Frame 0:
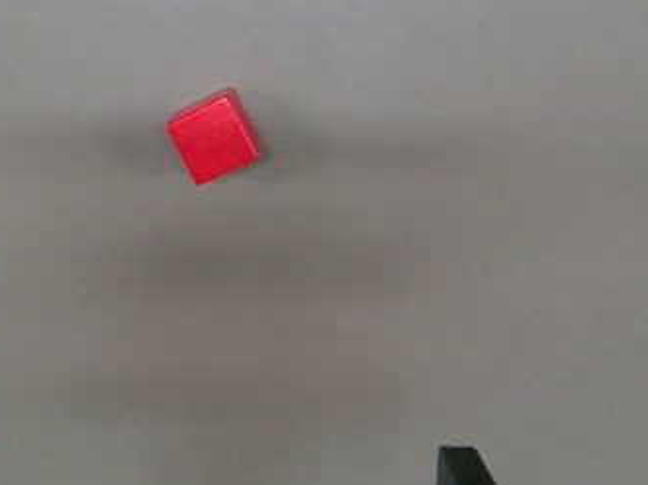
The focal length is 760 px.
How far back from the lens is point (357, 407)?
About 25.5 inches from the camera.

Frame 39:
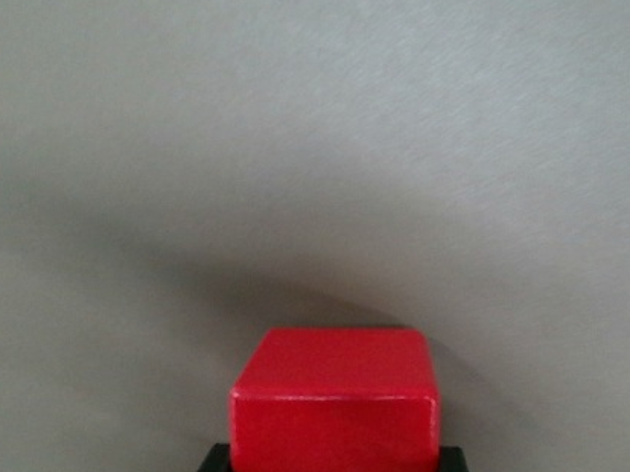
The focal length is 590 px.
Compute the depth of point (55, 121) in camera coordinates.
Roughly 7.3 inches.

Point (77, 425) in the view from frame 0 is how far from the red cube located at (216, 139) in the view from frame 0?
Somewhere around 11.4 inches.

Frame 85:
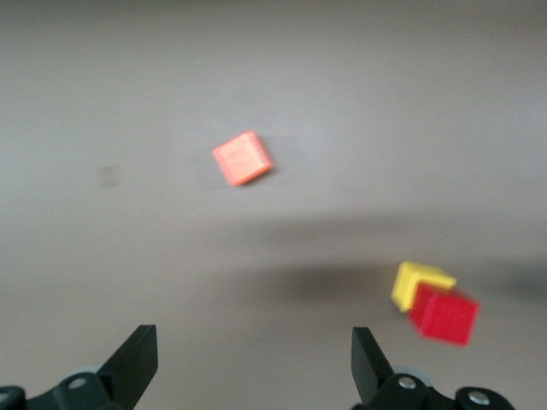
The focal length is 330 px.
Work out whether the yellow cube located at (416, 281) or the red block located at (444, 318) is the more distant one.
the yellow cube

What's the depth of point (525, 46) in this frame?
About 15.8 inches from the camera.

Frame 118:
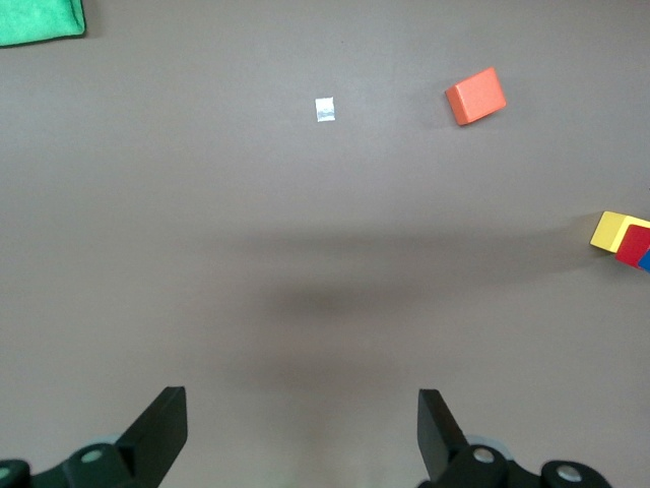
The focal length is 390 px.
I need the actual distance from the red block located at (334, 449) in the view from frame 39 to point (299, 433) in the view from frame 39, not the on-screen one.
Roughly 0.4 inches in a straight line.

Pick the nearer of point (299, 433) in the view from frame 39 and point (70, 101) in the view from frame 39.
Going with point (299, 433) in the view from frame 39.

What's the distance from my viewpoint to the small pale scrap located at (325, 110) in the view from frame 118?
It's roughly 21.0 inches from the lens.

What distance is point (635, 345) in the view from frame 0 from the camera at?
25.4 inches.

